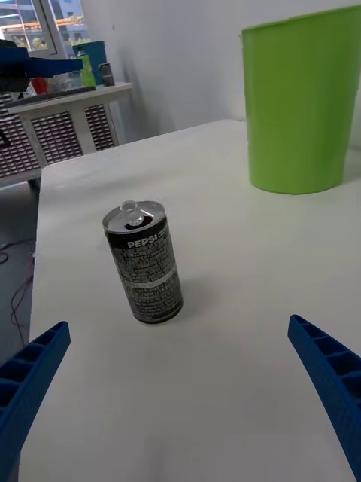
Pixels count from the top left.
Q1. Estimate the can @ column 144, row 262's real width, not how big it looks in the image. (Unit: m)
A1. I'd estimate 0.050 metres.

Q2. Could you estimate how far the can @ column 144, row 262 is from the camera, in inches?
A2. Looks like 9.2 inches.

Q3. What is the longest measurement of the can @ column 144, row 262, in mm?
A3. It's about 112 millimetres long.

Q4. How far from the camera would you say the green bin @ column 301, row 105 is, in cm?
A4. 38.0 centimetres or so.

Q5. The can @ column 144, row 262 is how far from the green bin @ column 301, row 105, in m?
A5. Approximately 0.306 metres.

